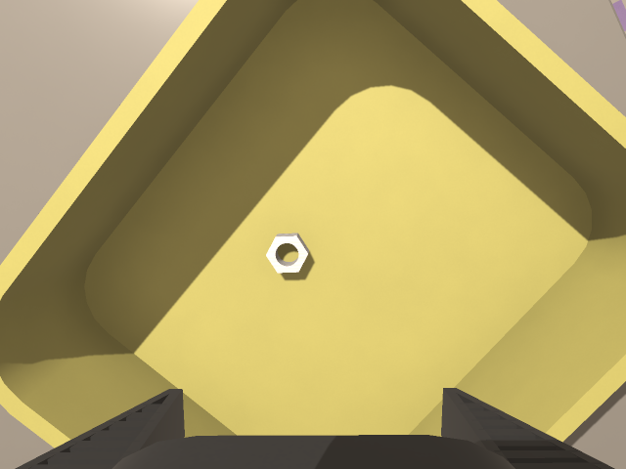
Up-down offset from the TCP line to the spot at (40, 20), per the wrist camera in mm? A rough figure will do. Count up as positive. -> 128
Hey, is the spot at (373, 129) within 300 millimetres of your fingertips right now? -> yes
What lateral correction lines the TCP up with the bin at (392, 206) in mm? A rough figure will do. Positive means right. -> 42
